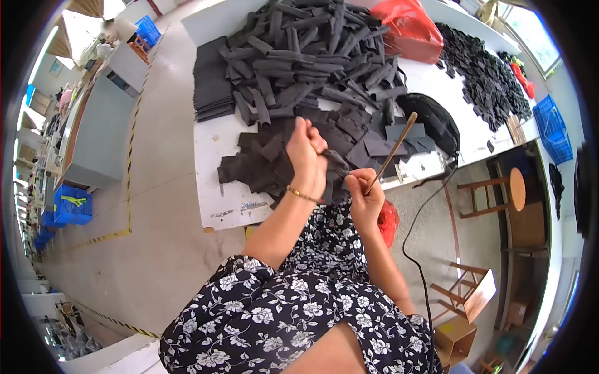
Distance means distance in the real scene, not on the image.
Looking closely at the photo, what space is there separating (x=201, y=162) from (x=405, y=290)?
69.1cm

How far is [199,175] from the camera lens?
0.570 meters

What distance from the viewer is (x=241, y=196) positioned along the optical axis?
556 millimetres

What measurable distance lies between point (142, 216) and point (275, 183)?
1719 millimetres

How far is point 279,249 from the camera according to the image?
14.00 inches

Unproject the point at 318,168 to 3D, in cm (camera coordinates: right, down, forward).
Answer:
(3.8, -3.9, 34.5)

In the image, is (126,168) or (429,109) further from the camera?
(126,168)

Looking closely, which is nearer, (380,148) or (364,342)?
(364,342)

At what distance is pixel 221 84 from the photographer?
0.572 m

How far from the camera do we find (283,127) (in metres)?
0.543

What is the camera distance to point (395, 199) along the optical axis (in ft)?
4.238

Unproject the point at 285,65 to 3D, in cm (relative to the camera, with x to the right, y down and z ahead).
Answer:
(-3.8, -36.9, 48.2)

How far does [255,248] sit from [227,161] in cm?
31.0

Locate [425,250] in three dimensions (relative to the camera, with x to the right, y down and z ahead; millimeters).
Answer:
(1010, 477, 1216)

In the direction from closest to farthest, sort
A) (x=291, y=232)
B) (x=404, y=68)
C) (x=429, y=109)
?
(x=291, y=232) < (x=429, y=109) < (x=404, y=68)

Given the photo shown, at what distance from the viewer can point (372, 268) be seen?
1.210 ft

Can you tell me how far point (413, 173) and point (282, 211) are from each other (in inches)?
17.63

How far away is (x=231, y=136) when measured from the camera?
0.577 meters

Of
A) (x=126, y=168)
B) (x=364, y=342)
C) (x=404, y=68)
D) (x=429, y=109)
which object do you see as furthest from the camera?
(x=126, y=168)

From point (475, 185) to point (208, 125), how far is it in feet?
6.485

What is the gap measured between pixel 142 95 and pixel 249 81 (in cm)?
237.9

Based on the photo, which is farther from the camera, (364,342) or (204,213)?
(204,213)

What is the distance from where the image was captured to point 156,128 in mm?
1460
